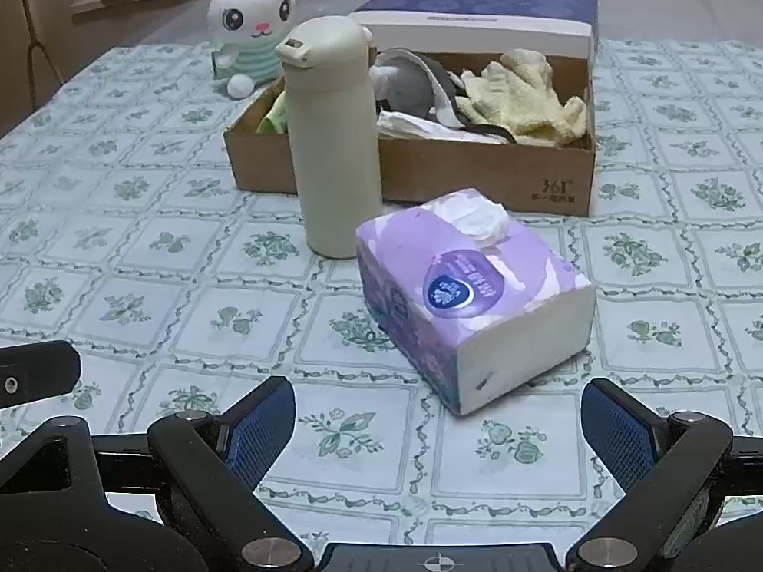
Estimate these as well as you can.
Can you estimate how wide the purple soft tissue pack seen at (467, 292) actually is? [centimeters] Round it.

12cm

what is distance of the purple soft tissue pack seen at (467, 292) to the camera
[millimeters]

314mm

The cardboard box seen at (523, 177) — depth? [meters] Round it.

0.47m

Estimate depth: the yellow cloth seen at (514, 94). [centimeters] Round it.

55cm

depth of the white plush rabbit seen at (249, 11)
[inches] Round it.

26in

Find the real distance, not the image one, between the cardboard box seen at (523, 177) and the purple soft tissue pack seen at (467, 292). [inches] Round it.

7in

